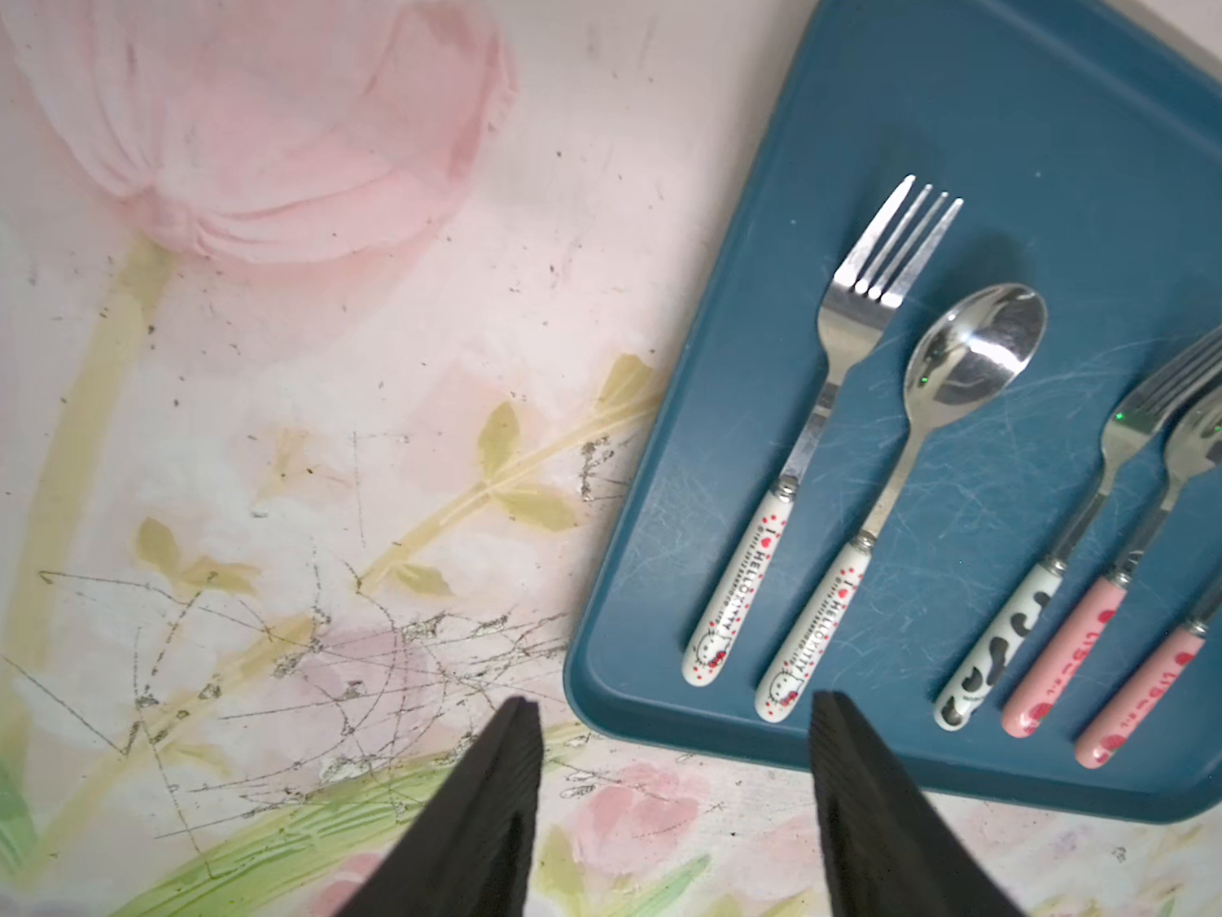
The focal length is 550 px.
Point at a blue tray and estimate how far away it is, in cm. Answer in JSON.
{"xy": [1171, 219], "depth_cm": 17.8}
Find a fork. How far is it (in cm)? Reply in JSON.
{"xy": [873, 280], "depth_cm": 16.7}
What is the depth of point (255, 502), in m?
0.176
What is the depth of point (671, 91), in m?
0.149
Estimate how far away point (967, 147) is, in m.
0.161
